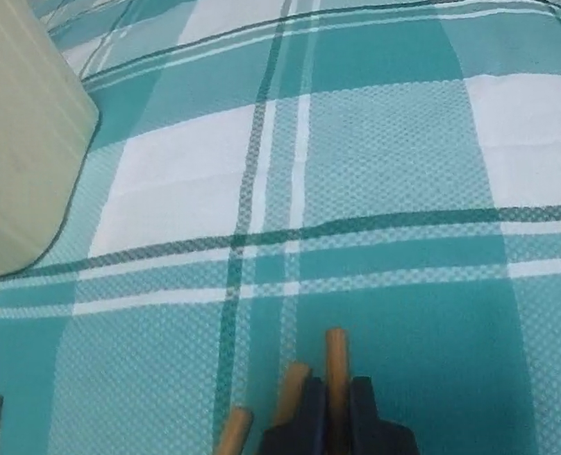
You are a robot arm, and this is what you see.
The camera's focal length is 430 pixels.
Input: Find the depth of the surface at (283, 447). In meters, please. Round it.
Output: Its depth is about 0.08 m.
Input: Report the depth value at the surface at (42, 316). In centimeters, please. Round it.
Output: The camera is 18 cm from the surface at (42, 316).
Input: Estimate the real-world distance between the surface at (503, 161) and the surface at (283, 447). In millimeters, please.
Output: Roughly 135 mm.
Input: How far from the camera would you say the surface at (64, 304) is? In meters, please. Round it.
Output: I'd say 0.17 m.
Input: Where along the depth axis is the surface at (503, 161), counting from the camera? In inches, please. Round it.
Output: Close to 6 in.
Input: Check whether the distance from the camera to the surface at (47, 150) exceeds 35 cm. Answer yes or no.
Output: no
